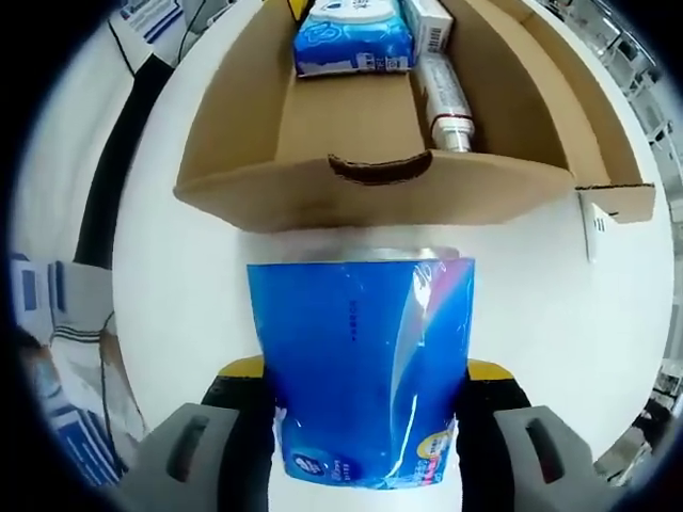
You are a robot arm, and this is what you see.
<question>What's the distance from my viewpoint to pixel 498,286 in centimeters? Number only.</question>
<answer>14</answer>
<question>Tell me the distance from the camera to pixel 364,356. Answer in centimeters. Number only.</question>
<answer>7</answer>
<question>How far apart, point to point, are pixel 366,425 and pixel 414,426 in centimeters? Number only.</question>
<answer>2</answer>
<question>Estimate the camera's range to pixel 414,426. Answer in centimeters. Number only.</question>
<answer>7</answer>
<question>Estimate the camera's range to pixel 392,268. Answer in centimeters. Number only.</question>
<answer>7</answer>
<question>Pixel 366,425 — depth in centimeters? Number only.</question>
<answer>7</answer>
<question>Depth to pixel 215,297, please. Answer in centimeters. Number only.</question>
<answer>15</answer>
